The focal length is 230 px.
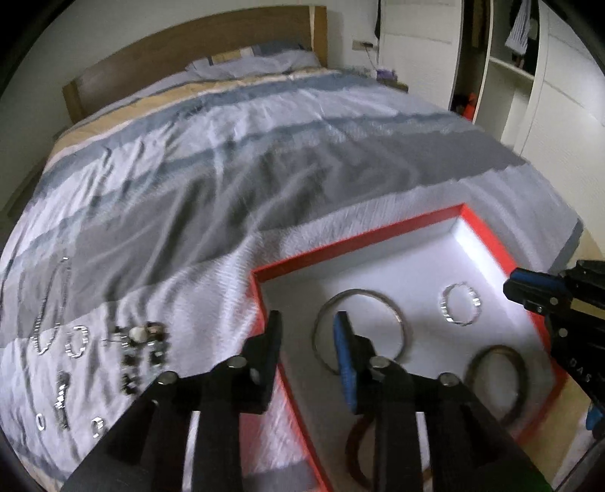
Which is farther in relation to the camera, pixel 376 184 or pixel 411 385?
pixel 376 184

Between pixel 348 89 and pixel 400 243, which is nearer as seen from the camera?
pixel 400 243

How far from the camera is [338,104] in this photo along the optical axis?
0.479m

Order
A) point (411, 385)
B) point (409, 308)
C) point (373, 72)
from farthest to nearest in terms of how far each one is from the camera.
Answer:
1. point (373, 72)
2. point (409, 308)
3. point (411, 385)

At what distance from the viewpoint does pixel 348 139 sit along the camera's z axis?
0.336 m

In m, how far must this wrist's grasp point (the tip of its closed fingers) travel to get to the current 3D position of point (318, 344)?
0.037

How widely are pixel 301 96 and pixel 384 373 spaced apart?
0.684m

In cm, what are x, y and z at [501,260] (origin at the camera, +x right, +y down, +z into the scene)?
(17.3, 0.3, 15.5)

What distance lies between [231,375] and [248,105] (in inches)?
25.60

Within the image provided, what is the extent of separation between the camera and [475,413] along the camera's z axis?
4.3cm

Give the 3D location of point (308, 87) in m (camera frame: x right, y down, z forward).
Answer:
(0.006, -0.568, 0.630)

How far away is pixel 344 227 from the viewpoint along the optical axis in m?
0.215

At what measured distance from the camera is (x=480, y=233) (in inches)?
6.82

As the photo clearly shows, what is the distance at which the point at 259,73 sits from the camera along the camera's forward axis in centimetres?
90.3

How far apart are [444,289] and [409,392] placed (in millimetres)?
145

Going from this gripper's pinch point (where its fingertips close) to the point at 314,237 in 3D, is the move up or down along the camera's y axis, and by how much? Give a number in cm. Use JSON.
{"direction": "up", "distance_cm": 5.3}

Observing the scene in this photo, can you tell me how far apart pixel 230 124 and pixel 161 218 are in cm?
30.5

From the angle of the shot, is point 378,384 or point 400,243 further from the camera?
point 400,243

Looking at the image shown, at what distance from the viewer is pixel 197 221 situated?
0.232m

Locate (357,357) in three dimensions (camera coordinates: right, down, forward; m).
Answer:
(0.019, 0.037, 0.080)

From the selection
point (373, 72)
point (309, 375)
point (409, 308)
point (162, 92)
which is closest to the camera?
point (309, 375)

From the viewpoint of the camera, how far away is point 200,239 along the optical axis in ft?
0.703

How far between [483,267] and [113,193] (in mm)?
535

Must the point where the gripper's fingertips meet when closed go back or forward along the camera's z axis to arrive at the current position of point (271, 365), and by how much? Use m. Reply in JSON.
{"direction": "back", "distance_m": 0.049}

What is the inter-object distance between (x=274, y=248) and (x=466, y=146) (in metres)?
0.426

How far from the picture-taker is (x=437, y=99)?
3.436 ft

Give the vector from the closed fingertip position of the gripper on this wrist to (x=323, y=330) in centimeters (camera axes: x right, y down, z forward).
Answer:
(1.2, 1.8, 3.1)
